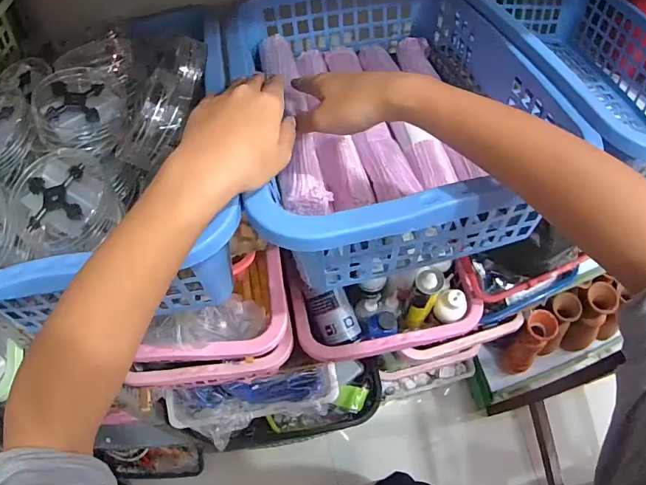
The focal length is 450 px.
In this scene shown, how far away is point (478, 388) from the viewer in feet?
4.237

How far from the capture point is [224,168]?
274 millimetres

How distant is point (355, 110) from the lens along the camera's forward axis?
1.035 ft

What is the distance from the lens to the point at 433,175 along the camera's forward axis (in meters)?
0.451

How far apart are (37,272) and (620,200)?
393 millimetres

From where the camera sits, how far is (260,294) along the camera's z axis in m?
0.696

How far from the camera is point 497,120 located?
10.16 inches

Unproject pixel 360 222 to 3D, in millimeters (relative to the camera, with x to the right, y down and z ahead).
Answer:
(26, -13, 313)

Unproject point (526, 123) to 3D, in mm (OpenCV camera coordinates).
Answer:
(125, -69, 249)

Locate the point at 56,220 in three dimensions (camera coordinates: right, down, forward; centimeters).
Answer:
(-20.7, -1.2, 30.8)

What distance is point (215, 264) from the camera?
39.4 cm

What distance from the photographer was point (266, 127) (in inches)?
12.16

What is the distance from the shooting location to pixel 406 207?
31.2cm
